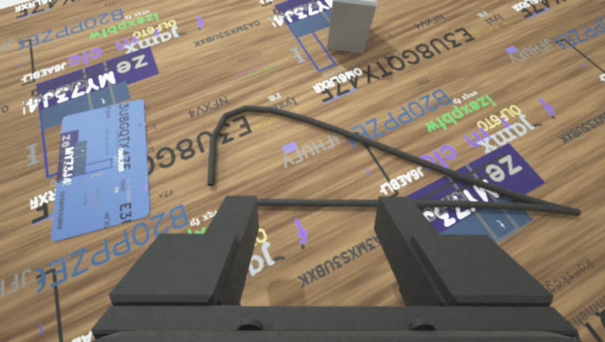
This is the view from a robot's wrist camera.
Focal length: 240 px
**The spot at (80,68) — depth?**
Roughly 7.0 in

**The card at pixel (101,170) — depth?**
Roughly 5.8 in

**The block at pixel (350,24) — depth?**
Roughly 6.4 in

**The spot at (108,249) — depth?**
Roughly 5.2 in

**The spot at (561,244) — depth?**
Roughly 5.2 in

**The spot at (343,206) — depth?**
Roughly 5.5 in

